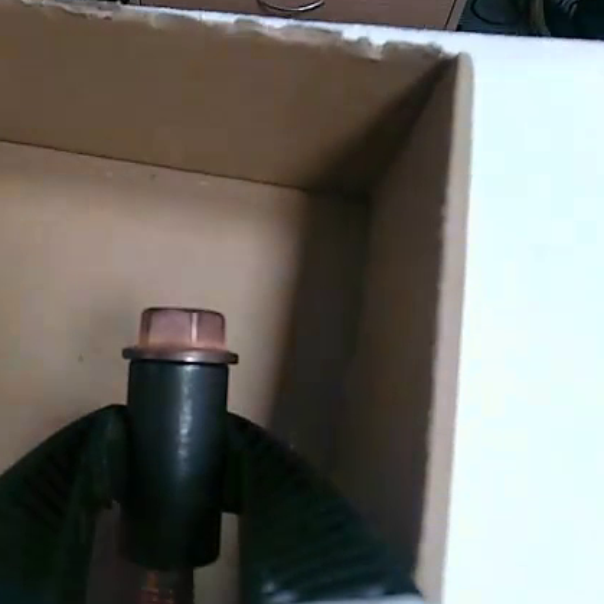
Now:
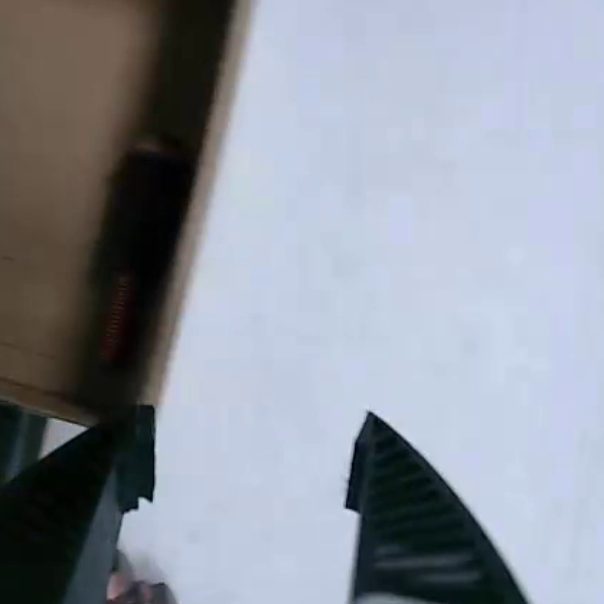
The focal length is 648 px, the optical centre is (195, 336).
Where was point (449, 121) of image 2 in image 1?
out of view
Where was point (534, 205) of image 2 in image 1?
out of view
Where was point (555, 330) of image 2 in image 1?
out of view
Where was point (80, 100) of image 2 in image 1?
hidden
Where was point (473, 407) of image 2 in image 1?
out of view
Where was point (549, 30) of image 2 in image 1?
out of view
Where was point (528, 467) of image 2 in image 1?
out of view
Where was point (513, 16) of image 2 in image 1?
out of view
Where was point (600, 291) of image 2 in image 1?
out of view
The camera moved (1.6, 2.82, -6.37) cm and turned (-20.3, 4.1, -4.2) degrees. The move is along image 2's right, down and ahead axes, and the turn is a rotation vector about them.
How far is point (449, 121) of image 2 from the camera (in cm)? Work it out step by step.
In image 1: out of view, so can't triangulate
Depth ≈ 22.4 cm
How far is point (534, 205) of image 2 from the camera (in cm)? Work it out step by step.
In image 1: out of view, so can't triangulate
Depth ≈ 22.3 cm
